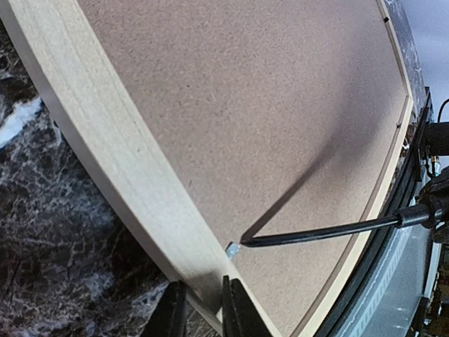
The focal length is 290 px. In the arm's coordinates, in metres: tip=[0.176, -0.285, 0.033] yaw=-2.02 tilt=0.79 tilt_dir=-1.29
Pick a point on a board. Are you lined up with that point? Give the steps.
Board: pixel (224, 85)
Where the gripper would land if lowered straight down: (204, 291)
Error right in the image: about 0.015 m
Error up in the image: about 0.077 m
Image right, in the arm's axes = (cos(yaw), sin(yaw)) = (cos(-2.02), sin(-2.02)) = (-0.434, -0.901)
Image up, in the arm's axes = (-sin(yaw), cos(yaw)) = (0.901, -0.434)
Move = error right * image right + error up * image up = 0.015 * (-0.434, -0.901) + 0.077 * (0.901, -0.434) = (0.063, -0.047) m
Goal = tip + move = (0.176, -0.285) + (0.063, -0.047) = (0.239, -0.332) m
Length of the move = sqrt(0.063^2 + (-0.047)^2) = 0.079 m
Lined up (within 0.02 m)? 0.079 >= 0.02, so no
